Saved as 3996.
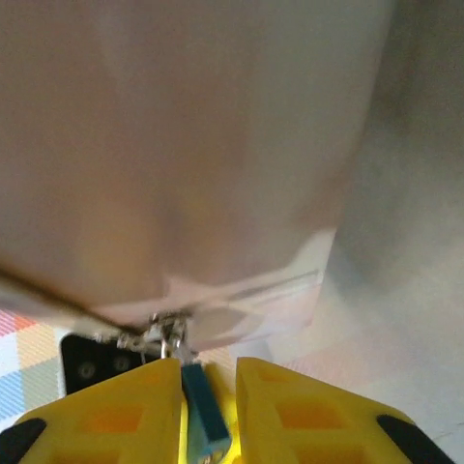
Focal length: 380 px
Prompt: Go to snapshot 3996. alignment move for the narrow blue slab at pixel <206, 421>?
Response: 0.0 cm to the left / 1.9 cm down

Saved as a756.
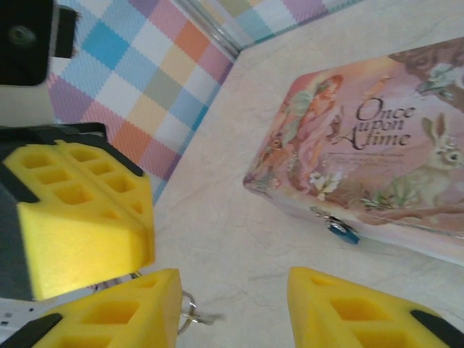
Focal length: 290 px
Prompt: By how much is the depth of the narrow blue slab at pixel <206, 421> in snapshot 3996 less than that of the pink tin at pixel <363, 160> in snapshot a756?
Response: 15.4 cm

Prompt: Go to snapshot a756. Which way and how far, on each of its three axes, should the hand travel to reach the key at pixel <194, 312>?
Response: 5.6 cm to the left / 31.7 cm down / 23.5 cm forward

